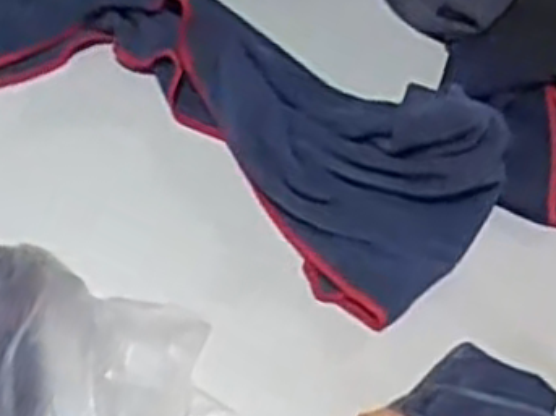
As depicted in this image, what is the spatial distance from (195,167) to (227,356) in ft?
0.469

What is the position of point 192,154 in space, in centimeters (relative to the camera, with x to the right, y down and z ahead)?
(-5.7, -3.5, 72.9)

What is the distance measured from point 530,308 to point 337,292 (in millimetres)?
112

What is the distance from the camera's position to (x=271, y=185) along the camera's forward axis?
0.695 meters

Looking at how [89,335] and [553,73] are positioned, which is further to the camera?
[553,73]

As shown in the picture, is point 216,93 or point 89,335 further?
point 216,93

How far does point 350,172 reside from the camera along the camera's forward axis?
0.682 meters

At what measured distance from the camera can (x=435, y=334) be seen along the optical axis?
624 mm

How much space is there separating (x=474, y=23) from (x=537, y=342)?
0.728 ft

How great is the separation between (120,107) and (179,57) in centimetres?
5.4

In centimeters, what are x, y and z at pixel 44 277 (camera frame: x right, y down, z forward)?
(-12.8, 3.8, 59.9)

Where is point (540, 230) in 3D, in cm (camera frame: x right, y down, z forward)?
(16.0, 1.4, 67.1)

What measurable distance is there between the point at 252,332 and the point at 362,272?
7.5cm

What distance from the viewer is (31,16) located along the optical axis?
31.60 inches

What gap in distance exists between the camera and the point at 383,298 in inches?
25.32

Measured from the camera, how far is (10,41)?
0.812 m

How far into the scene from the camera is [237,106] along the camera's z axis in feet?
2.389

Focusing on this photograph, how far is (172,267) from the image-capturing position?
0.684 metres

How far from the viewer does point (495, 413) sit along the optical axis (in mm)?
549

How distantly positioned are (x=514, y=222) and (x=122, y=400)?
26.1 centimetres
